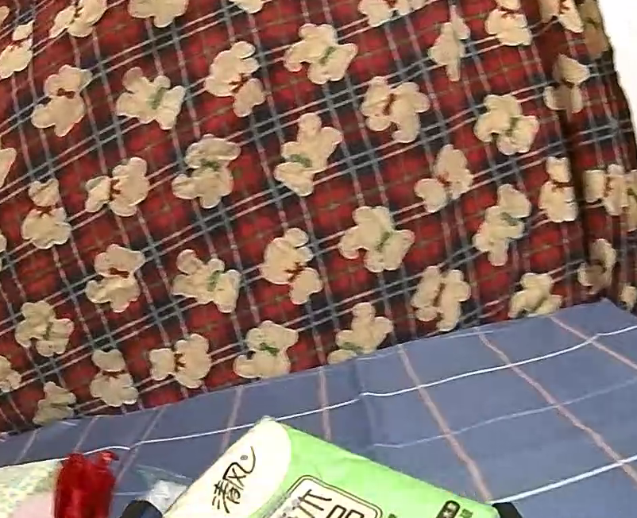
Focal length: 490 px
Q: How far off is the point at <445, 160> from whoever took this picture, in cm? Digits only.
A: 49.7
Q: What's the 3D distance the point at <83, 237> to the point at <445, 160>, in cm? Digits only.
A: 38.7
Q: So how far is the point at <563, 226> from the point at <219, 422>, in cm? Digits only.
A: 43.4
